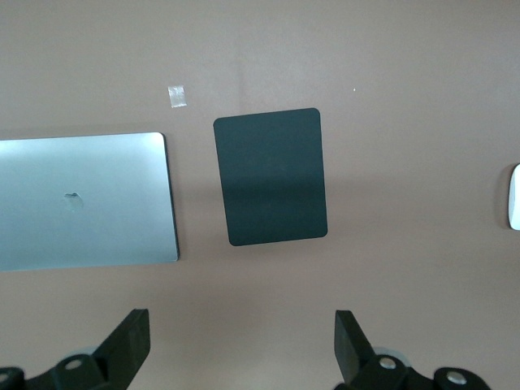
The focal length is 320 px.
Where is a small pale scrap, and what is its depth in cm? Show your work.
Position in the image: (177, 99)
Endpoints: (175, 86), (179, 107)
Apparent size = √((179 - 175)² + (107 - 86)²) = 21 px
Actual size ≈ 3.0 cm
Depth = focal length × actual size / apparent size = 320 × 3.0 / 21 = 45.7 cm
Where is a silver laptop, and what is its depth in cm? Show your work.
Position in the image: (85, 201)
Endpoints: (82, 137), (89, 266)
Apparent size = √((89 - 82)² + (266 - 137)²) = 129 px
Actual size ≈ 21.0 cm
Depth = focal length × actual size / apparent size = 320 × 21.0 / 129 = 52.1 cm
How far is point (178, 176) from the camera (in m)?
0.494
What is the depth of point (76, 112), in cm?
47.0
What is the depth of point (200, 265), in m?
0.528
